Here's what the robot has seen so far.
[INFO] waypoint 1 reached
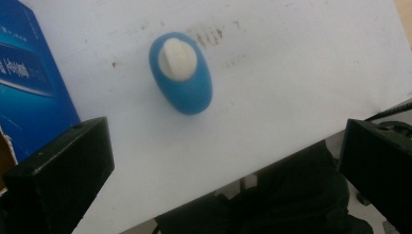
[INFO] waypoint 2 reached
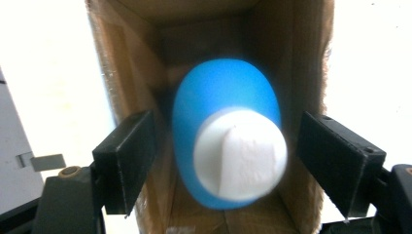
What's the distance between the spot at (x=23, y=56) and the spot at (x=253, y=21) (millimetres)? Looks like 266 millimeters.
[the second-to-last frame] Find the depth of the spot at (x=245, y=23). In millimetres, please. That's 386 millimeters.
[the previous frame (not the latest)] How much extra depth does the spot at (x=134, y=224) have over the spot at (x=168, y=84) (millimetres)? 174 millimeters more distance.
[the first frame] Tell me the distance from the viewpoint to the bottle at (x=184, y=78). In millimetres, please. Close to 197 millimeters.
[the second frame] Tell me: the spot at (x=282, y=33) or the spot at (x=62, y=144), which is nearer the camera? It's the spot at (x=282, y=33).
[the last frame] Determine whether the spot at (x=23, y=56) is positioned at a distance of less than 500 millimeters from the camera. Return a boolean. True
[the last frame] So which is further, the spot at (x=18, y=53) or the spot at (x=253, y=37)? My answer is the spot at (x=18, y=53).
